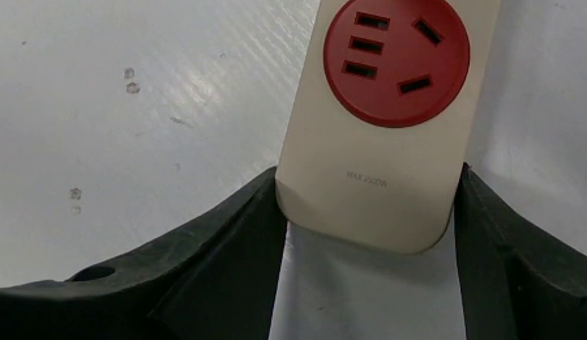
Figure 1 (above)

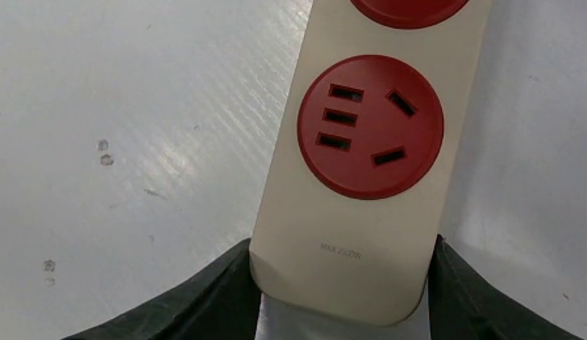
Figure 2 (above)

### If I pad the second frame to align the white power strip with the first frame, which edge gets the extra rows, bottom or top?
Bottom

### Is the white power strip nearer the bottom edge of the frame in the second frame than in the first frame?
Yes

